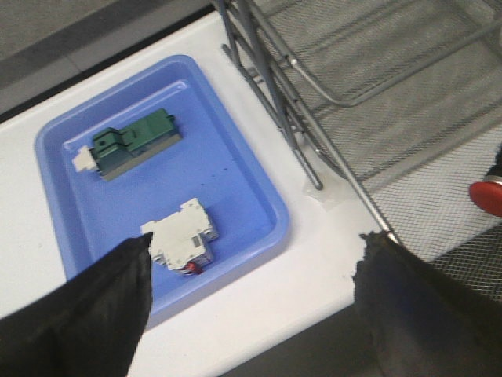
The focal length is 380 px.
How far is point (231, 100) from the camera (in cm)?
54.6
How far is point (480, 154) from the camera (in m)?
0.430
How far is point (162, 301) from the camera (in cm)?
40.5
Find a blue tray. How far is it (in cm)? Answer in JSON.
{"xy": [212, 166], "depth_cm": 49.9}
